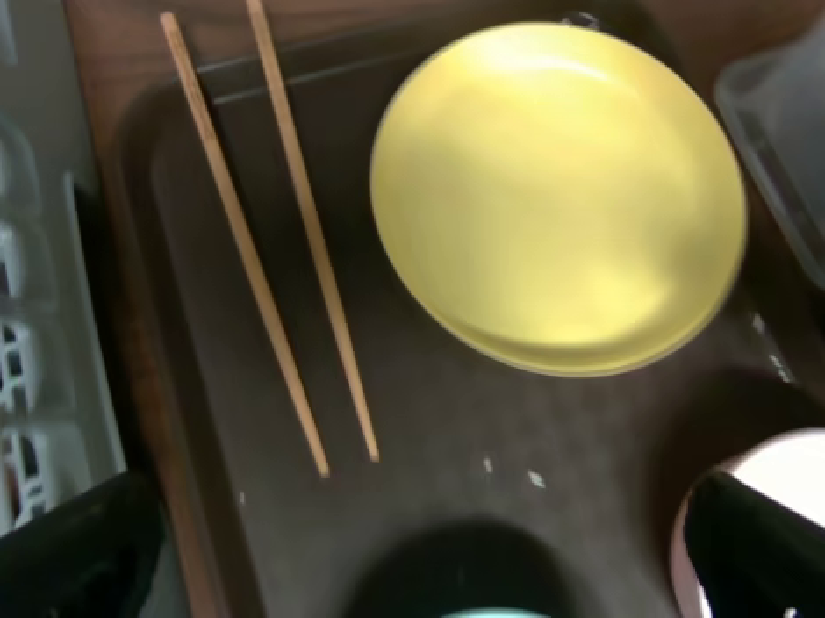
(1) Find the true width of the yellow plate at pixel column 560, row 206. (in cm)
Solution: 18.7
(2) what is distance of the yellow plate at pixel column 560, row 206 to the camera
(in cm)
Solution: 29.0
